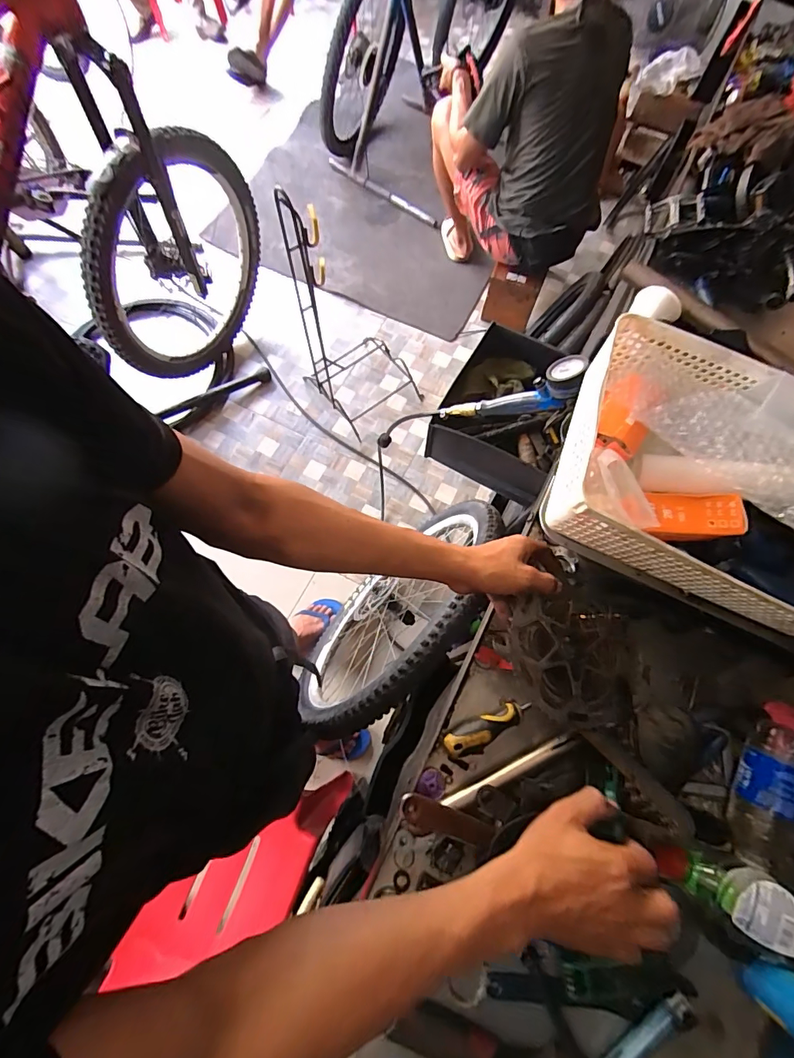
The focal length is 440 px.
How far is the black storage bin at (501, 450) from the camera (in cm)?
93.0
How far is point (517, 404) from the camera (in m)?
0.72
